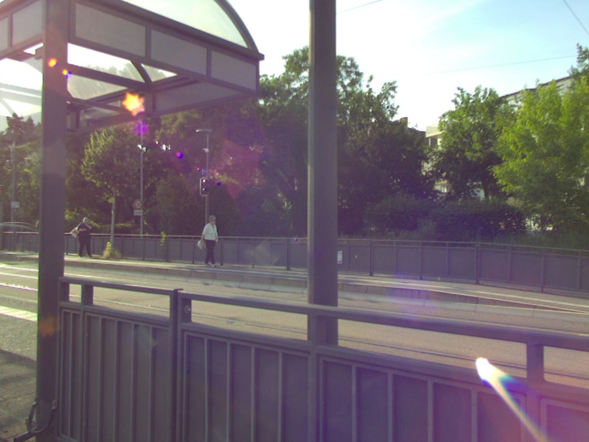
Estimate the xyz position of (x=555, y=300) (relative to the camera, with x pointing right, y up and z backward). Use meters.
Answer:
(4.90, -1.45, -10.89)

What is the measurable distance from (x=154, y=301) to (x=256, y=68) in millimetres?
8255

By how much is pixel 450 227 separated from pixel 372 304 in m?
13.7

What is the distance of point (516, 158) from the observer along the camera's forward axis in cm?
2737

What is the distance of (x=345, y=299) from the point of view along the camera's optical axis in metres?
12.3

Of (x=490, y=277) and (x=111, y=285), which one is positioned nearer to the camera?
(x=490, y=277)

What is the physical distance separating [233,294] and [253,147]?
1876 cm

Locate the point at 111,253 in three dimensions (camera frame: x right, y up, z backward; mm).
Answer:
(-7309, -1252, -21731)

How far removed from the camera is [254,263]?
1777 centimetres

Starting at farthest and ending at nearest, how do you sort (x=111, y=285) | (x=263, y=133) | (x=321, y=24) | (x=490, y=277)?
(x=263, y=133) > (x=111, y=285) > (x=490, y=277) > (x=321, y=24)

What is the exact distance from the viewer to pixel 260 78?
4.44m

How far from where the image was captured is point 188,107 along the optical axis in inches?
190

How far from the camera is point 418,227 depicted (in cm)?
2717

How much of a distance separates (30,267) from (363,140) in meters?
21.3

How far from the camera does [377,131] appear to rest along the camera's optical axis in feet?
110

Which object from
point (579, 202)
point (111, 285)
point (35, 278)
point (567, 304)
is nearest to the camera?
point (567, 304)

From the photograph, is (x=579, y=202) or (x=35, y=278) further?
(x=579, y=202)

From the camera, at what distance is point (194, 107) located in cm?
483

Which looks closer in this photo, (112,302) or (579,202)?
(112,302)

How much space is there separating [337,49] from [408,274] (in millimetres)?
12946

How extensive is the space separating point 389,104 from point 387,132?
855 cm

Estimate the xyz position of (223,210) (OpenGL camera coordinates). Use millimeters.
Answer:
(-4317, 581, -33058)

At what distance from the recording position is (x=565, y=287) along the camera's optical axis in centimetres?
1235
